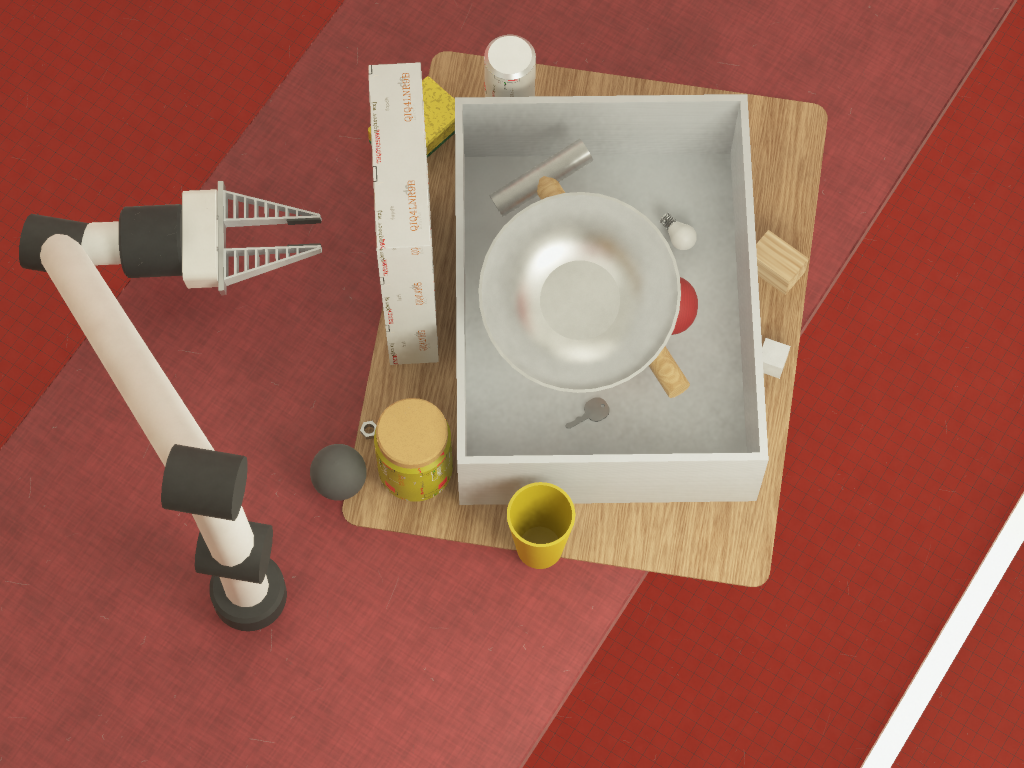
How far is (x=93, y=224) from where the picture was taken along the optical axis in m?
2.452

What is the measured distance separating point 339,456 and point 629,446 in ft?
0.975

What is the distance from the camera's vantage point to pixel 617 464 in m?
2.327

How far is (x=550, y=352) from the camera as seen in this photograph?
7.859ft

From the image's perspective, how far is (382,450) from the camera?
2.339 metres

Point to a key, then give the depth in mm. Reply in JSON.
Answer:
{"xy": [592, 412], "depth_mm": 2462}

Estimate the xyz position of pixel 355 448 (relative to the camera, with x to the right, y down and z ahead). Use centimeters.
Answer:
(-15.9, 6.6, 245.2)

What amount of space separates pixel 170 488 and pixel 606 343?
550 millimetres

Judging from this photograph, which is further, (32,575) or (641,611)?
(641,611)

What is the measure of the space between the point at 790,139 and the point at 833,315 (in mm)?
781

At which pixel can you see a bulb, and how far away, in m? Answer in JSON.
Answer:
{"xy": [679, 232], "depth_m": 2.512}

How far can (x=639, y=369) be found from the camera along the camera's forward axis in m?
2.335

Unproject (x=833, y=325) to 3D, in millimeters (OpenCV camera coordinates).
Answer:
(445, -81, 3329)

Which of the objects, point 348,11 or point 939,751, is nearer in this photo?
point 348,11

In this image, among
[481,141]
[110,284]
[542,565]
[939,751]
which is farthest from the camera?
[110,284]

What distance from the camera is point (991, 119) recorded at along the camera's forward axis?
3.451m

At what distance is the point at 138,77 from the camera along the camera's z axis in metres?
3.473

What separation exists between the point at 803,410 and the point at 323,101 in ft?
3.174

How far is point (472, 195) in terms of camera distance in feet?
8.390
